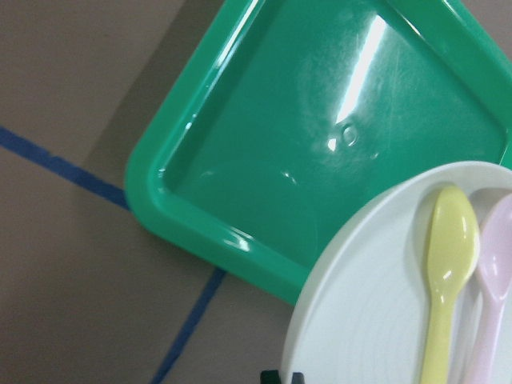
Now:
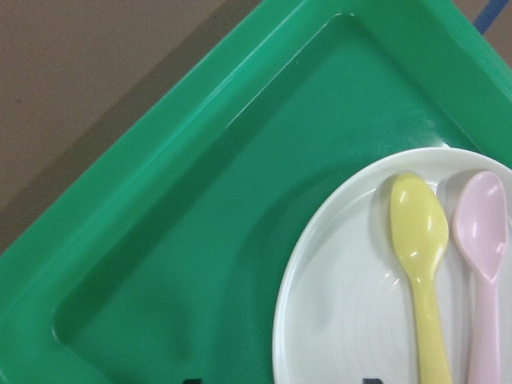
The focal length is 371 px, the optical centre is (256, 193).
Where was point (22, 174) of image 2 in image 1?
[116, 86]
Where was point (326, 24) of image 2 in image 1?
out of view
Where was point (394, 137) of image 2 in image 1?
[351, 28]
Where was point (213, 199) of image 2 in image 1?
[241, 88]
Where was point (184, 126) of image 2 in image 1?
[227, 37]
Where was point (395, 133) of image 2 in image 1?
[352, 25]
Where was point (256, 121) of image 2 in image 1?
[260, 28]
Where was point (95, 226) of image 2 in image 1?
[185, 111]
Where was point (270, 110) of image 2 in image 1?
[268, 18]
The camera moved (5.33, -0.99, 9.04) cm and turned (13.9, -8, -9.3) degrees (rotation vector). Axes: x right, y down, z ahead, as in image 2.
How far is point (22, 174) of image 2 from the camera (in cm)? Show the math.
Match in image 1: (116, 86)
Lens distortion: small
With the camera's turn undone = (116, 86) rotated by (-13.9, 8, 9.3) degrees = (188, 166)
Shift in x = 188 - 22 = 166 px
Pixels from centre = 188 - 256 = -68 px
Depth = (focal length × move right - pixels from centre × move ahead) / shift = (371 × 5.33 - (-68) × 9.04) / 166 = (1977.43 - (-614.72)) / 166 = 2592.15 / 166 = 15.6 cm
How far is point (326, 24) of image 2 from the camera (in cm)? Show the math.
Match in image 1: out of view, so can't triangulate
Estimated depth ≈ 19.7 cm
